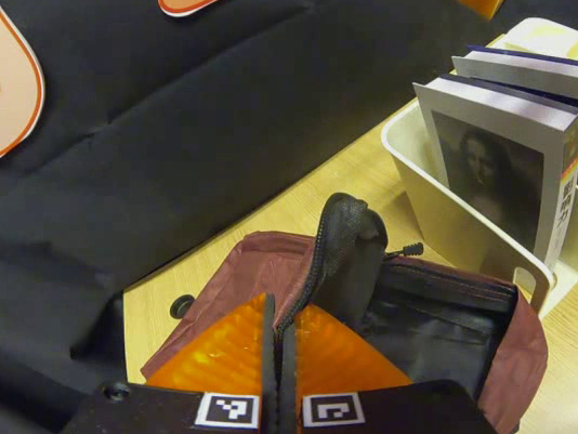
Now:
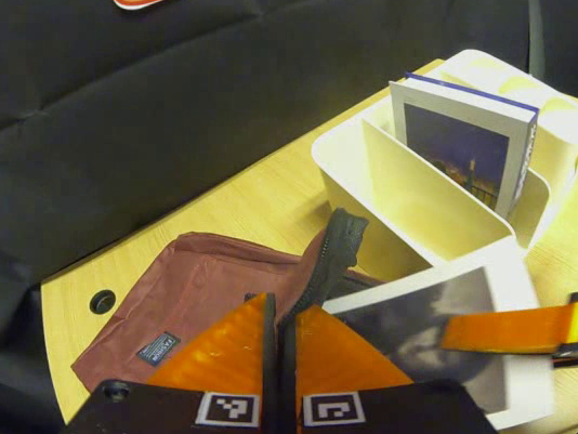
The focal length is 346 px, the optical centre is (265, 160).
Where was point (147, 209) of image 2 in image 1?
[226, 212]
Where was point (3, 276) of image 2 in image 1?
[84, 287]
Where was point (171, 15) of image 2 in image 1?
[222, 17]
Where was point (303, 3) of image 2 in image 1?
out of view
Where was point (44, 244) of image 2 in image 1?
[125, 253]
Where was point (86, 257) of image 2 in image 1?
[168, 263]
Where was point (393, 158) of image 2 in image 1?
hidden
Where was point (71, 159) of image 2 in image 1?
[145, 168]
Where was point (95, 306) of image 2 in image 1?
[175, 311]
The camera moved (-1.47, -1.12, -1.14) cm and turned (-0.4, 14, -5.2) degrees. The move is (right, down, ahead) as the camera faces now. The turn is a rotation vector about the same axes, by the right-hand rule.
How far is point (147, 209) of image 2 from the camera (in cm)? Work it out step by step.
In image 1: (226, 212)
Lens distortion: too large to triangulate
Estimated depth ≈ 59.5 cm
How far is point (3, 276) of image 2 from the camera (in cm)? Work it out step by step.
In image 1: (84, 287)
Lens distortion: too large to triangulate
Estimated depth ≈ 50.2 cm
